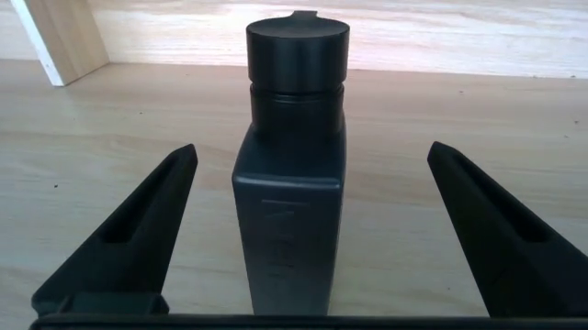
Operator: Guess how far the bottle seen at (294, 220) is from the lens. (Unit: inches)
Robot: Roughly 3.6 in.
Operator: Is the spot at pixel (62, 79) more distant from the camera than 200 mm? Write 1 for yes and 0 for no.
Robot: 1
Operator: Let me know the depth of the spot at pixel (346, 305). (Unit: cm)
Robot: Roughly 16.3 cm.
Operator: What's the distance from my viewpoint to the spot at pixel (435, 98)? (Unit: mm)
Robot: Roughly 361 mm.
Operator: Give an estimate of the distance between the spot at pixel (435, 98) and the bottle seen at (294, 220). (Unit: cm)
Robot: Roughly 33.3 cm.
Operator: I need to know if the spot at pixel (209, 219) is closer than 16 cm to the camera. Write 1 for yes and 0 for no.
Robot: 0
